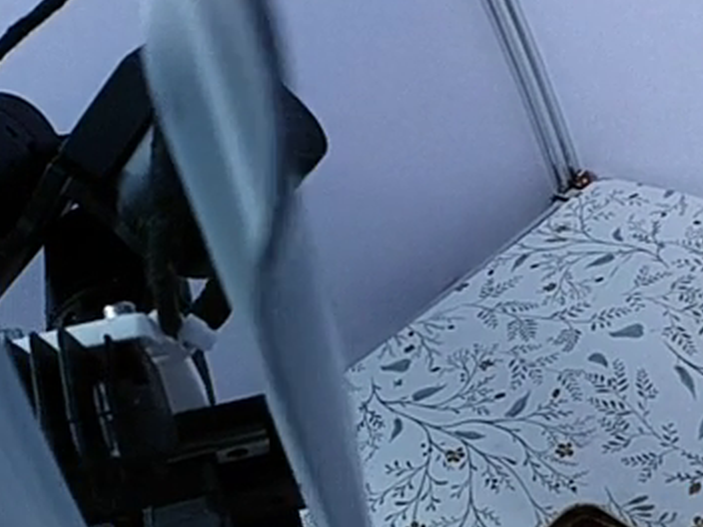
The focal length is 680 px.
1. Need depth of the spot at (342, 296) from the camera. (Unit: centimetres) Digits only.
75.4
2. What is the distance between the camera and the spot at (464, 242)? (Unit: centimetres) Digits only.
81.7
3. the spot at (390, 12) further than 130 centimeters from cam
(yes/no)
no
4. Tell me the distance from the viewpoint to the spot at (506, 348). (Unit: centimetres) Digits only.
61.0
